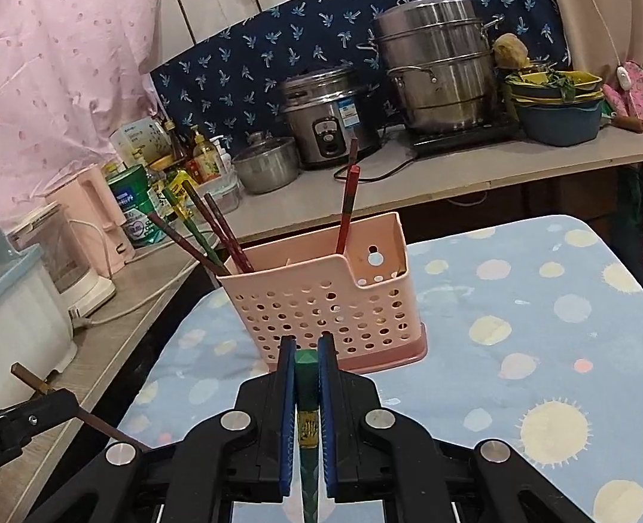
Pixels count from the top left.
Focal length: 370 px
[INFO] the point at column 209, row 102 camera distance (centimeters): 123
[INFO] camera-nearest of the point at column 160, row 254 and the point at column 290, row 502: point at column 290, row 502
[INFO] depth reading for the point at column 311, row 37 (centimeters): 104
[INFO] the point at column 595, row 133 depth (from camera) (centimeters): 64
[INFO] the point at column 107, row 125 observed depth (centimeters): 103
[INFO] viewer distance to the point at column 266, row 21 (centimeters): 103
